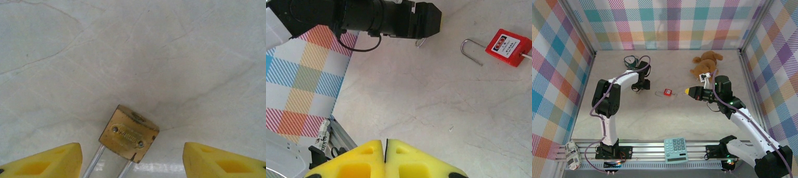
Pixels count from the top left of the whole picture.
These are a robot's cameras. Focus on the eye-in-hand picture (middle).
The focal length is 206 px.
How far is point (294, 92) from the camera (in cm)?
74.4
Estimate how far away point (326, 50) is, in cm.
77.5
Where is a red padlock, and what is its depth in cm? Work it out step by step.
Position in the image: (508, 47)
Edges: (502, 60), (516, 33)
Apparent size = √((516 − 502)² + (60 − 33)²) = 30 px
Physical size ≈ 3.9 cm
Depth = focal length × physical size ÷ apparent size = 206 × 3.9 ÷ 30 = 26.8 cm
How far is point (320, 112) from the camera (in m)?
0.802
